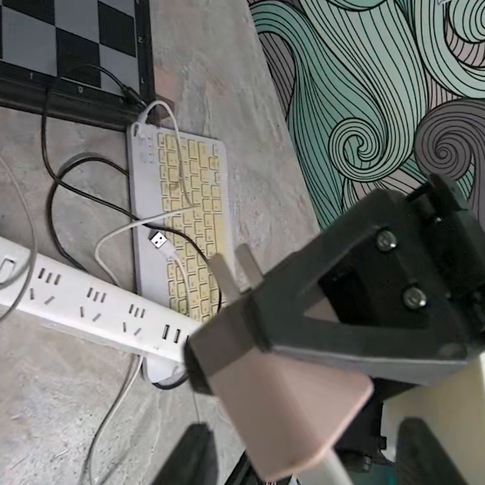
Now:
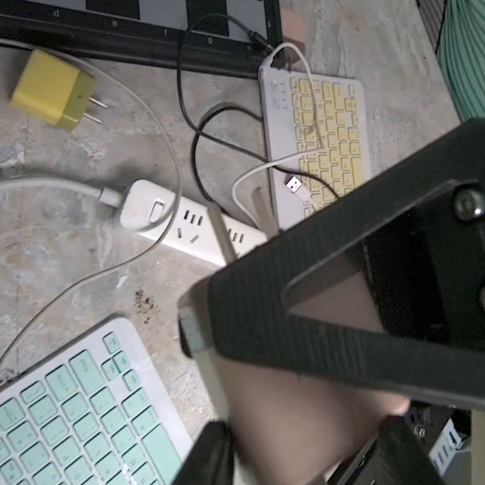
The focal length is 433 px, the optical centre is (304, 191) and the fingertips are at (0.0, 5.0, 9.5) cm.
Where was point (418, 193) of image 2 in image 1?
[359, 233]
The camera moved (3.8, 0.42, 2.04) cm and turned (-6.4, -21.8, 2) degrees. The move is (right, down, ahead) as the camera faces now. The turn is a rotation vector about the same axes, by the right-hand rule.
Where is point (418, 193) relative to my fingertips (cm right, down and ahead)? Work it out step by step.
In image 1: (359, 233)
Lens distortion: small
Without the rotation = (359, 233) rotated by (6.4, 21.8, -2) degrees = (545, 181)
Disparity in x = 545 − 418 = 127 px
Pixels from centre = 545 − 304 = 241 px
Depth = (focal length × move right − pixels from centre × move ahead) / disparity = (433 × 3.8 − 241 × 2.04) / 127 = (1645.4 − 491.64) / 127 = 1153.76 / 127 = 9.1 cm
Right of the camera = (x − centre x) × depth / focal length = (418 − 304) × 9.1 / 433 = 2.4 cm
Down from the camera = (y − centre y) × depth / focal length = (193 − 191) × 9.1 / 433 = 0.0 cm
Offset = (right, down, depth) − fingertips = (2.4, 0.0, 9.1) − (0.0, 5.0, 9.5) = (2.4, -5.0, -0.4) cm
Is that point where the fingertips would close? no
